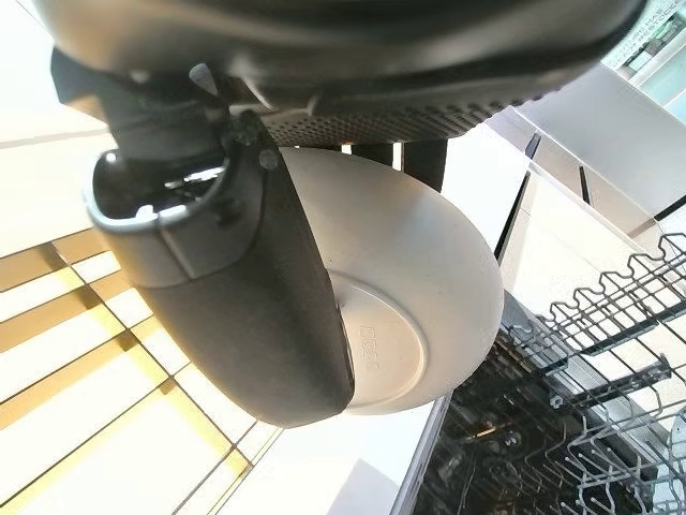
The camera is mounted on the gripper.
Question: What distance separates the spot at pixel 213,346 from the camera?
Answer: 0.066 metres

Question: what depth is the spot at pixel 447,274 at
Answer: 0.111 metres

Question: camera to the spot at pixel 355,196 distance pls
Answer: 0.104 metres

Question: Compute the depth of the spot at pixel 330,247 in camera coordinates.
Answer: 0.106 metres

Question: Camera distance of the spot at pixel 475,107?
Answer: 0.066 metres

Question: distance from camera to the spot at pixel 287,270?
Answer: 0.062 metres

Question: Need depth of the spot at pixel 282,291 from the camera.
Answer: 0.062 metres

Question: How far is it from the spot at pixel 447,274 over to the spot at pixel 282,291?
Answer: 0.068 metres

